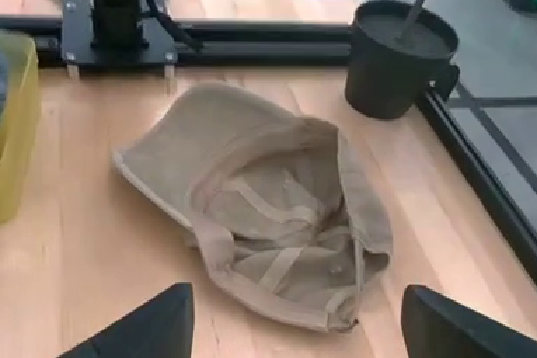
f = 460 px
Q1. How far past the fingertips, in the pointing direction, is the tan hat at pixel (247, 167)? Reply in plain English.
A1. In the pointing direction, the distance still to close between the jaws and the tan hat at pixel (247, 167) is 13.9 in.

Q2. Should the end effector go left or right so it's aligned with the tan hat at pixel (247, 167)? Reply in plain English.
A2. Measured against the claw, the tan hat at pixel (247, 167) lies left.

